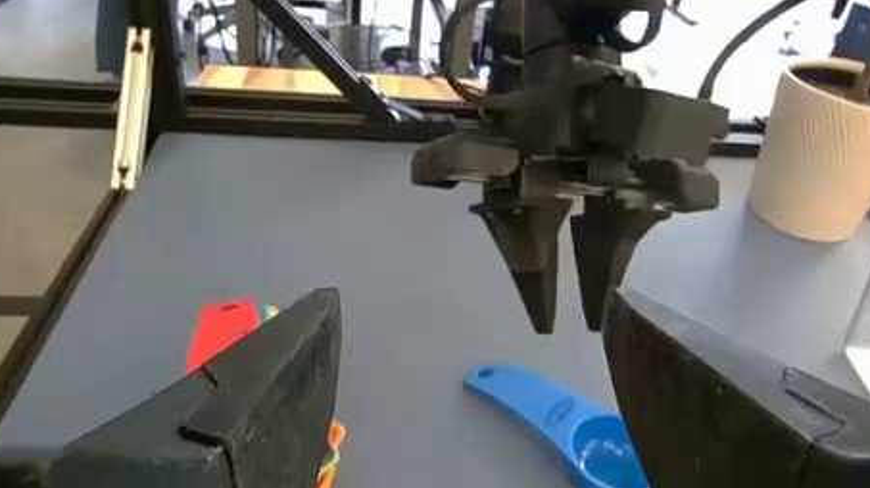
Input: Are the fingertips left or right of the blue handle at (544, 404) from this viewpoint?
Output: Left
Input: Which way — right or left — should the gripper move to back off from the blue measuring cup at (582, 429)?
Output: Left
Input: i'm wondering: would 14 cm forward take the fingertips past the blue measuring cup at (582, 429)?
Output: Nope
